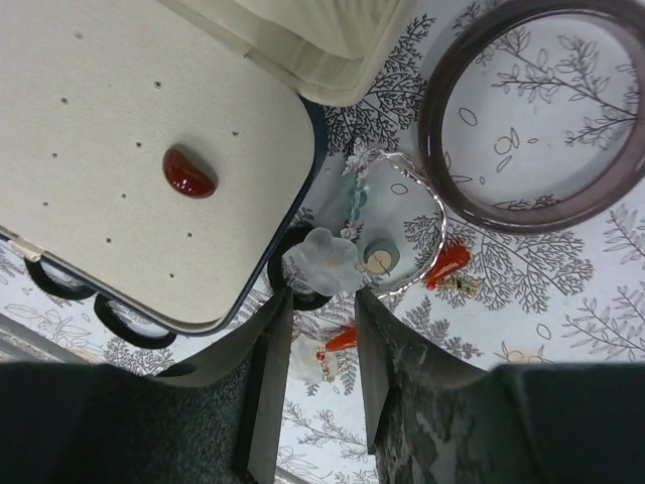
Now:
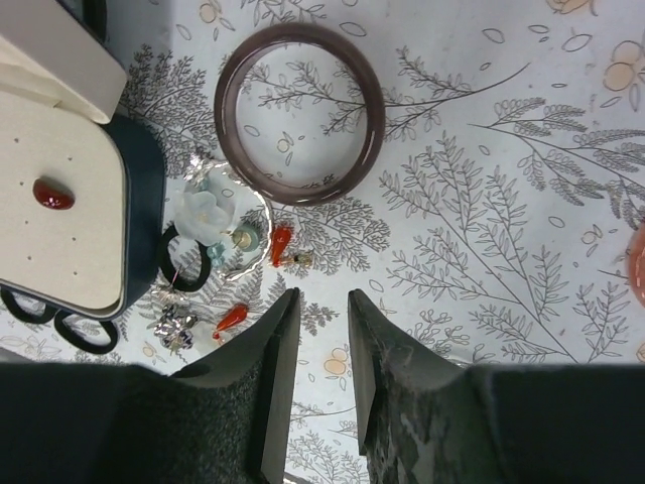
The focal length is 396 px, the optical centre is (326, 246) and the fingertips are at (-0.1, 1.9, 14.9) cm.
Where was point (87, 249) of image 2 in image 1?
[204, 252]
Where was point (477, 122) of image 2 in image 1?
out of view
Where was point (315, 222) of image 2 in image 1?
[503, 247]
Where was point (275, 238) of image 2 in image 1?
[442, 256]
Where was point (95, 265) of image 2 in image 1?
[206, 273]
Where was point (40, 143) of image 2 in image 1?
[197, 99]
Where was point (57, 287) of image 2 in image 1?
[135, 284]
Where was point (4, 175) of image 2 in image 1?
[114, 126]
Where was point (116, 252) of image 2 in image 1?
[247, 266]
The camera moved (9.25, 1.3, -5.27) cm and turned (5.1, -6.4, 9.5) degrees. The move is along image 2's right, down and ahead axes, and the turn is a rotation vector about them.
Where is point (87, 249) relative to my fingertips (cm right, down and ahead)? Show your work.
In image 1: (204, 252)
Lens distortion: small
Corrected for the turn = (204, 252) rotated by (-5.1, 6.4, -9.5) degrees = (256, 303)
Parallax in x = 256 − 87 = 169 px
Pixels from centre = 256 − 326 = -70 px
Depth = (focal length × move right − pixels from centre × move ahead) ÷ parallax = (396 × 9.25 − (-70) × (-5.27)) ÷ 169 = (3663 − 368.9) ÷ 169 = 3294.1 ÷ 169 = 19.5 cm
Right of the camera = (x − centre x) × depth ÷ focal length = (87 − 326) × 19.5 ÷ 396 = -11.8 cm
Down from the camera = (y − centre y) × depth ÷ focal length = (249 − 246) × 19.5 ÷ 396 = 0.1 cm
Offset = (right, down, depth) − fingertips = (-11.8, 0.1, 19.5) − (-0.1, 1.9, 14.9) = (-11.7, -1.8, 4.6) cm
Would closing now pinch that exact spot? no
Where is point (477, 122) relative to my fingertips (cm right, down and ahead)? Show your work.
In image 1: out of view, so can't triangulate
Depth by eye ≈ 16.8 cm
Right of the camera = (x − centre x) × depth ÷ focal length = (477 − 326) × 16.8 ÷ 396 = 6.4 cm
Down from the camera = (y − centre y) × depth ÷ focal length = (122 − 246) × 16.8 ÷ 396 = -5.3 cm
Offset = (right, down, depth) − fingertips = (6.4, -5.3, 16.8) − (-0.1, 1.9, 14.9) = (6.5, -7.2, 1.9) cm
Would closing now pinch that exact spot? no
